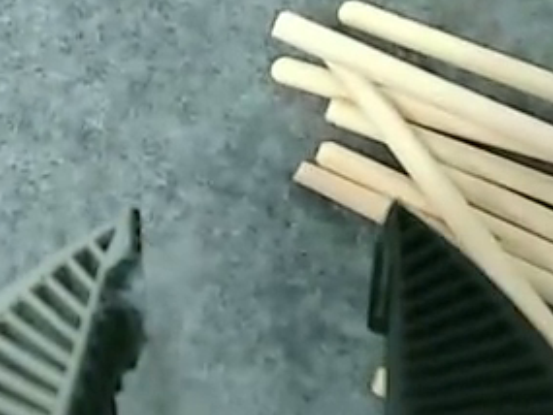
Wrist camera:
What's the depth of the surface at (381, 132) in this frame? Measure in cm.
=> 15.6 cm.
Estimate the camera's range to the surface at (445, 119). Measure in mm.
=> 156 mm.
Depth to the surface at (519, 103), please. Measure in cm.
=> 16.2 cm.
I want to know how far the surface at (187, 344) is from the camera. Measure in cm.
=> 16.4 cm.
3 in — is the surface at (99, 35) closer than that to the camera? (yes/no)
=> No.
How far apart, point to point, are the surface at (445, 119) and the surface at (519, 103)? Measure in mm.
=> 16 mm.
